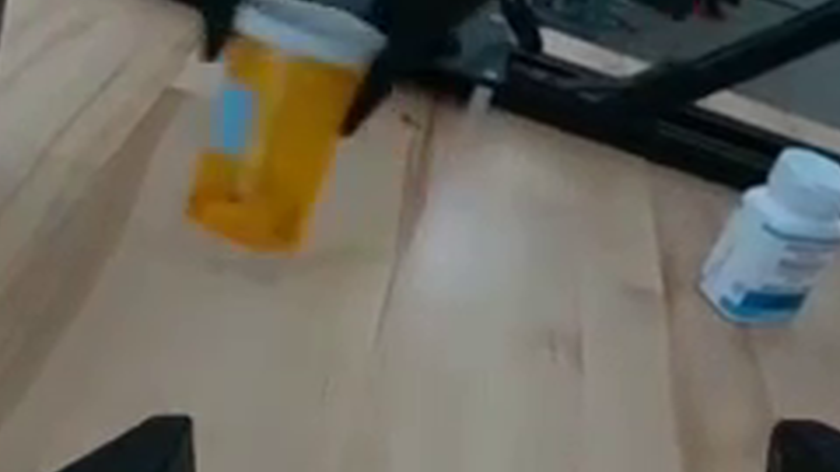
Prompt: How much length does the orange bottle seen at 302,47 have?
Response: 74 mm

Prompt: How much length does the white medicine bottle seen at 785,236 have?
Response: 93 mm

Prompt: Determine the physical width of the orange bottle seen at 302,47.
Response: 37 mm

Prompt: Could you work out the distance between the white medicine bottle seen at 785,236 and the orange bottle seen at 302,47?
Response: 318 mm

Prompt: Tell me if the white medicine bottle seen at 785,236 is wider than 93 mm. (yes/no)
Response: no

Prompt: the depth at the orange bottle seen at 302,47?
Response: 324 mm

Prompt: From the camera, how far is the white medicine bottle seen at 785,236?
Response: 553 mm

